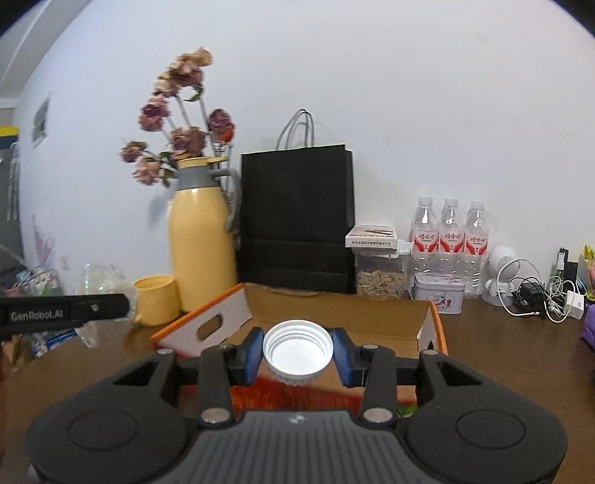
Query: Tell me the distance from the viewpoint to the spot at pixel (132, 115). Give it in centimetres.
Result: 80.6 centimeters
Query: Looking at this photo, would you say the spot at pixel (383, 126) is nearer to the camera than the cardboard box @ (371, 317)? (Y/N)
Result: N
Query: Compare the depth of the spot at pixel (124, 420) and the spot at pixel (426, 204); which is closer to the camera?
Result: the spot at pixel (124, 420)
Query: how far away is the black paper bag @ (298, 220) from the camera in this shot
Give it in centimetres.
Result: 58.6 centimeters
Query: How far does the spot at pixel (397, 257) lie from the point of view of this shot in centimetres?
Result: 51.1 centimeters
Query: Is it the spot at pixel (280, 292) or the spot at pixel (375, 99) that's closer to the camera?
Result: the spot at pixel (280, 292)
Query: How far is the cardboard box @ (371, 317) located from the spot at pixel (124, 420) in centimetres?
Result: 41.3 centimeters
